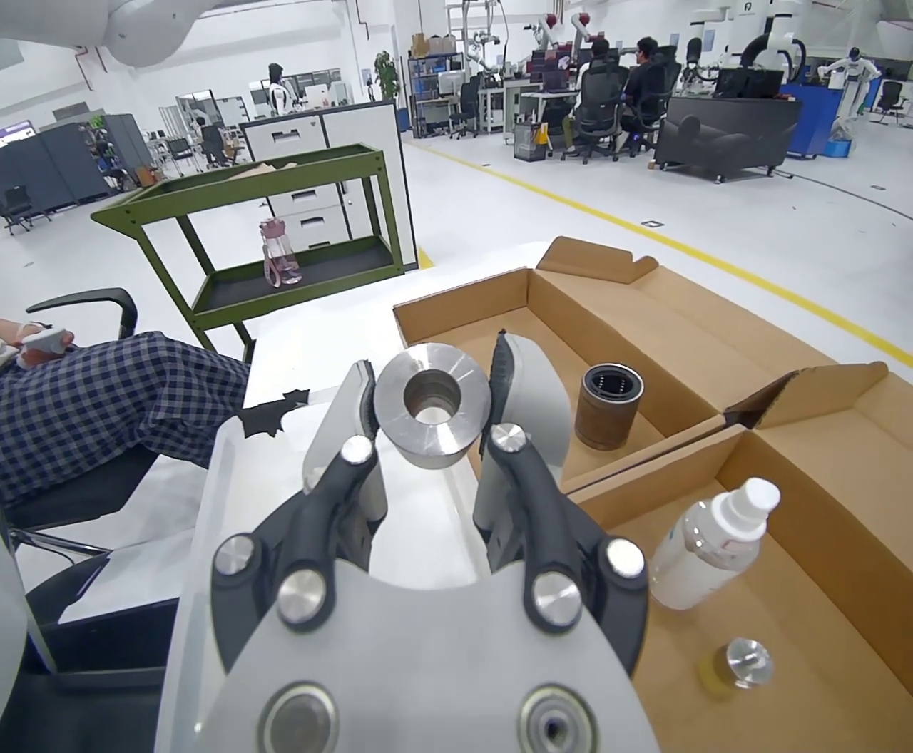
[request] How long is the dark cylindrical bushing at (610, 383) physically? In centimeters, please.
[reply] 8.5 centimeters
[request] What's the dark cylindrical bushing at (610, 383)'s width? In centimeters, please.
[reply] 5.0 centimeters
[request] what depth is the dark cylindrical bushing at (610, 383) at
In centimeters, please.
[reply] 32.4 centimeters
